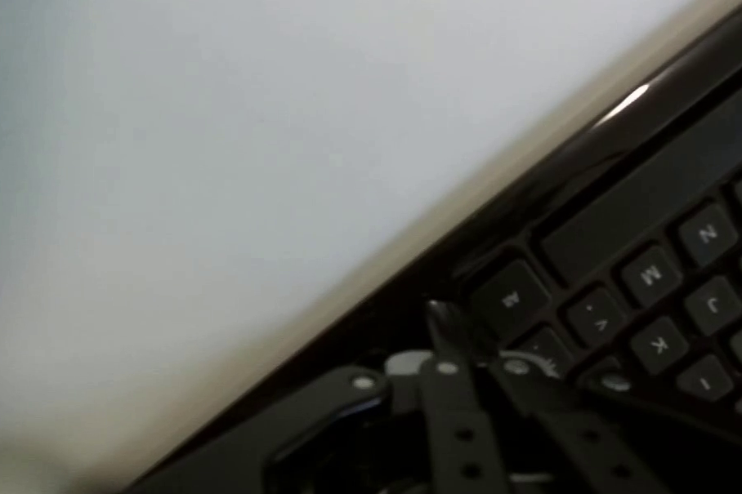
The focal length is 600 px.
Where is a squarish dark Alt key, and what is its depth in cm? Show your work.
Pixel: (511, 298)
Edge pixels: (491, 278), (525, 318)
Apparent span = √((525 - 491)² + (318 - 278)²) = 52 px
Real span ≈ 1.6 cm
Distance = focal length × real span / apparent span = 600 × 1.6 / 52 = 18.5 cm
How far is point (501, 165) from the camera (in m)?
0.17
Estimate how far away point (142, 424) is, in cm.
18.2
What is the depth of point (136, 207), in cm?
16.4
